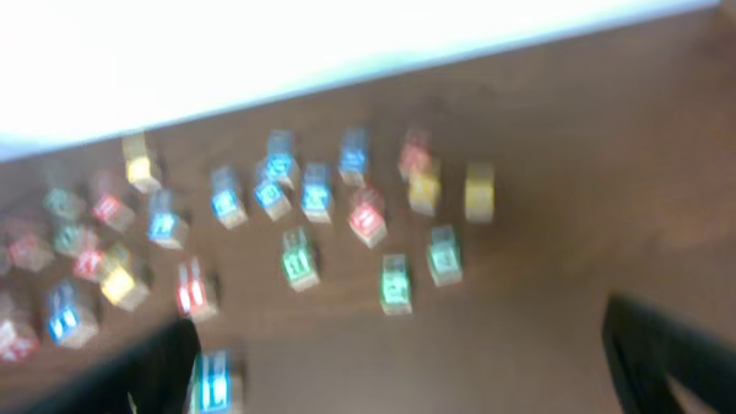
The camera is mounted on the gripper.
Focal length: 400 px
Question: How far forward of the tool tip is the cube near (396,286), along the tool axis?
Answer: 26.0 cm.

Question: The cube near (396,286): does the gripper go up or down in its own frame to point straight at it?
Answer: Down.

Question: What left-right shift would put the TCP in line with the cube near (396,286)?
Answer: 0.7 cm to the right.

